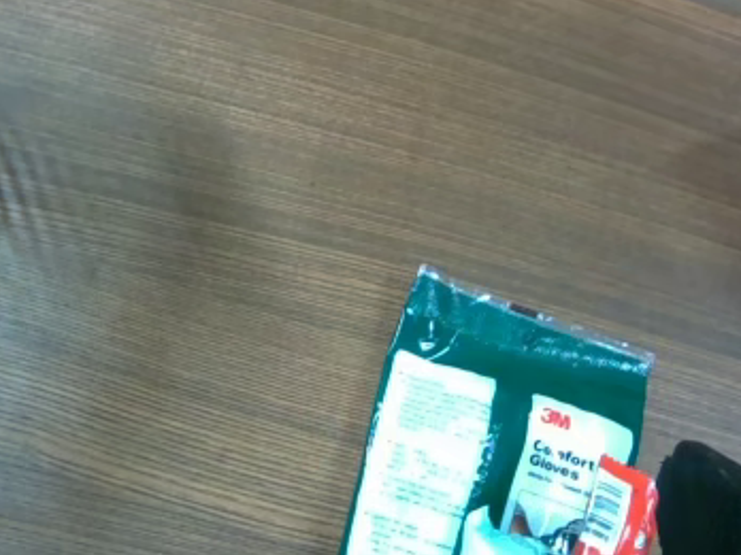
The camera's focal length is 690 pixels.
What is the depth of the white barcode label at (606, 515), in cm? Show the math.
Physical size: about 3.3 cm
Edges: (598, 546), (616, 479)
Size in the image = sqrt((616 - 598)^2 + (546 - 479)^2) = 69 px
Depth = focal length * physical size / size in the image = 690 * 3.3 / 69 = 33.0 cm
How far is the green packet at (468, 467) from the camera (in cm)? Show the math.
Physical size: about 11.0 cm
Edges: (368, 441), (587, 498)
Size in the image = sqrt((587 - 368)^2 + (498 - 441)^2) = 226 px
Depth = focal length * physical size / size in the image = 690 * 11.0 / 226 = 33.6 cm
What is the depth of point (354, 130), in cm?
38.8
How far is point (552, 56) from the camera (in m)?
0.421
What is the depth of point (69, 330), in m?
0.336
